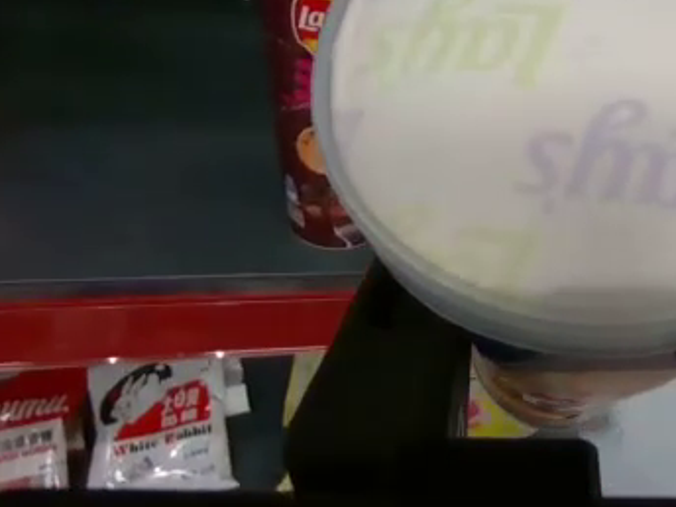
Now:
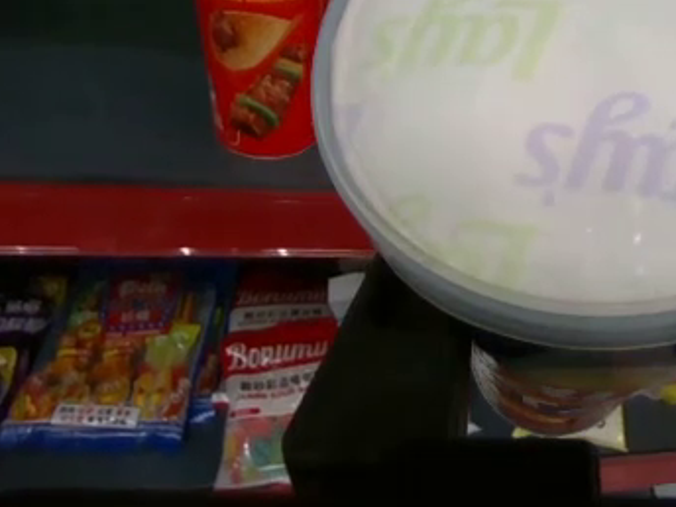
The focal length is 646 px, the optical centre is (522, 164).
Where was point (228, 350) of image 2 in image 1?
out of view
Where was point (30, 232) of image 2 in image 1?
out of view
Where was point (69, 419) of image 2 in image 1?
out of view
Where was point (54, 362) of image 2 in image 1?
out of view
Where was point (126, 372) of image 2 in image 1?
out of view
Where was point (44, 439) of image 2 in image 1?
out of view
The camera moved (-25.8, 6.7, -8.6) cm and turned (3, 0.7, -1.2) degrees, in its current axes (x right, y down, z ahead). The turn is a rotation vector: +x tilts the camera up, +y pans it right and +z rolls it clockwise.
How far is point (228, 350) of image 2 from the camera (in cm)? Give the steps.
Match in image 1: out of view, so can't triangulate
Depth ≈ 70.3 cm
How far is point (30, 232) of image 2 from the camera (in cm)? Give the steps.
Match in image 1: out of view, so can't triangulate
Depth ≈ 35.5 cm
